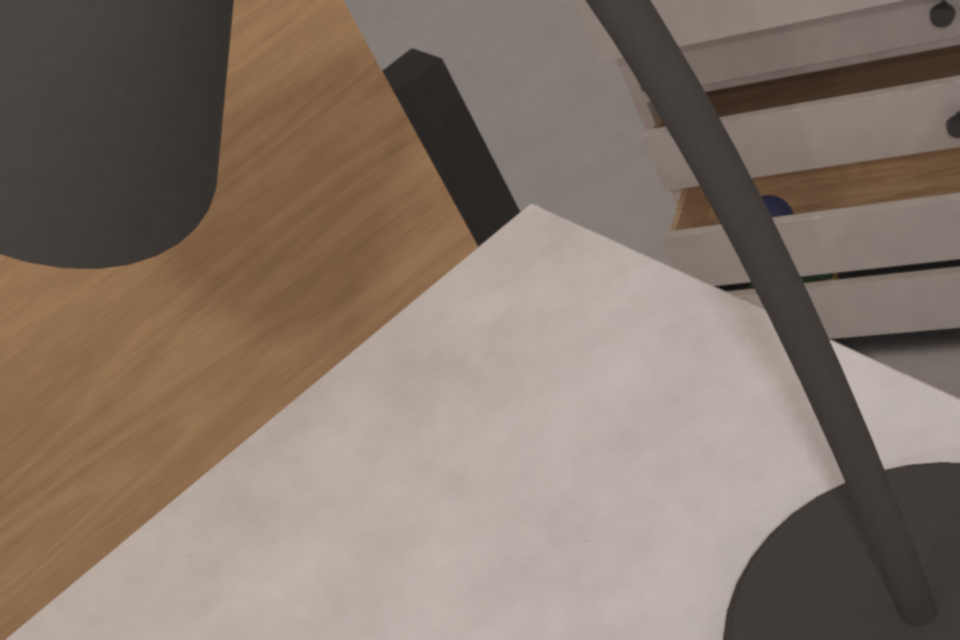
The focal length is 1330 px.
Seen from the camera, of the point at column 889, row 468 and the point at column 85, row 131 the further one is the point at column 889, row 468.
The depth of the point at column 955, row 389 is 158.7 cm.
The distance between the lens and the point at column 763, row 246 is 33.7 cm.
